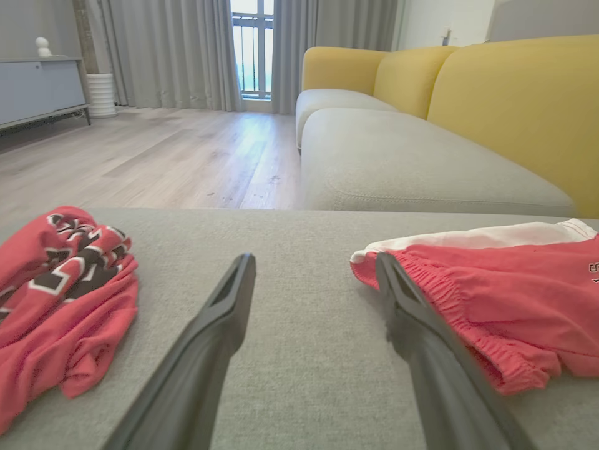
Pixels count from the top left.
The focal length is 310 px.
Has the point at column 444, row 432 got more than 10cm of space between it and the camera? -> nope
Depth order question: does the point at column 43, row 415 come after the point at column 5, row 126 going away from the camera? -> nope
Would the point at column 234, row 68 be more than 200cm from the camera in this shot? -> yep
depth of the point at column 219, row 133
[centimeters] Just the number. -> 247.0
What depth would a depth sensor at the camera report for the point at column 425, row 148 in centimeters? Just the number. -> 77.0
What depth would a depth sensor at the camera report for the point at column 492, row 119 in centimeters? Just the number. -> 98.7
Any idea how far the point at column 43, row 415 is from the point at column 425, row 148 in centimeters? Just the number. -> 82.0
